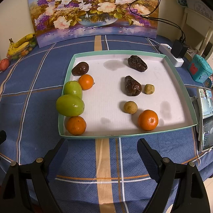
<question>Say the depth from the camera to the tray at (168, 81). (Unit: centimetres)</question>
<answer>23.6 cm from the camera.</answer>
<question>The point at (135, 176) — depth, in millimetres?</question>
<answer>Maybe 141 mm.</answer>
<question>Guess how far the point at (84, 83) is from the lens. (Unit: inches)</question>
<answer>About 8.0 in from the camera.</answer>
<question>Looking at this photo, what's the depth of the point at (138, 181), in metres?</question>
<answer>About 0.136 m.</answer>
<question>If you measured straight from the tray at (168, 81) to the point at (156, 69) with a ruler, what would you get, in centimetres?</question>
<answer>Approximately 5.0 cm.</answer>
